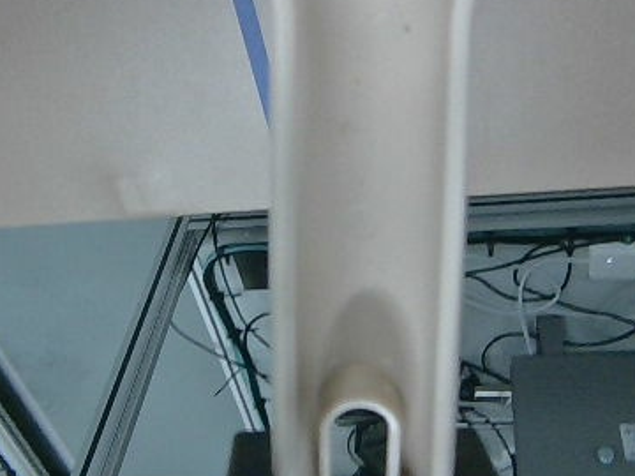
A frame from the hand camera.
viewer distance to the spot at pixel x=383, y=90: 5 inches
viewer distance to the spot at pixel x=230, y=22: 16 inches
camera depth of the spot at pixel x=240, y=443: 6 inches
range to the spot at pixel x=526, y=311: 57 inches
